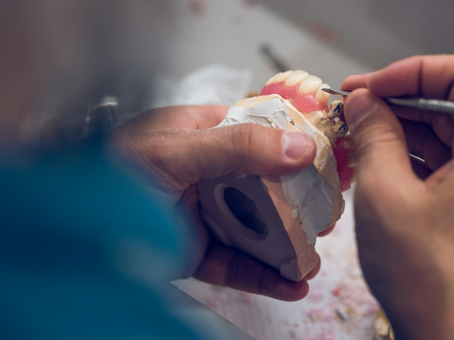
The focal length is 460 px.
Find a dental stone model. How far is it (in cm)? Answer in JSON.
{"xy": [287, 197], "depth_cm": 20.2}
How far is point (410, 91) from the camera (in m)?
0.18
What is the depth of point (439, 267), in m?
0.16
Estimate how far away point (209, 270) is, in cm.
29.1
